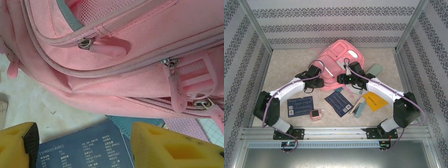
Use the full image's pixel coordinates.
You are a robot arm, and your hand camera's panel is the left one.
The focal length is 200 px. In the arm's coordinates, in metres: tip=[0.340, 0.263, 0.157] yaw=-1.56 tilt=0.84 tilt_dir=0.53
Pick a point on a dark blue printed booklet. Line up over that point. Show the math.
Dark blue printed booklet: pixel (83, 156)
Going straight down, the gripper lands at: (139, 120)
Offset right in the picture ≈ -0.077 m
Offset up in the picture ≈ -0.044 m
Picture right, in the arm's axes = (cos(yaw), sin(yaw)) = (cos(-1.56), sin(-1.56)) = (0.011, -1.000)
Picture up, in the arm's axes = (-sin(yaw), cos(yaw)) = (1.000, 0.011)
Move = offset right × picture right + offset up × picture up = -0.077 × (0.011, -1.000) + (-0.044) × (1.000, 0.011) = (-0.045, 0.077) m
Goal = tip + move = (0.340, 0.263) + (-0.045, 0.077) = (0.295, 0.340) m
Distance to move = √((-0.045)² + 0.077²) = 0.089 m
Lined up already (within 0.02 m)? 0.089 ≥ 0.02, so no
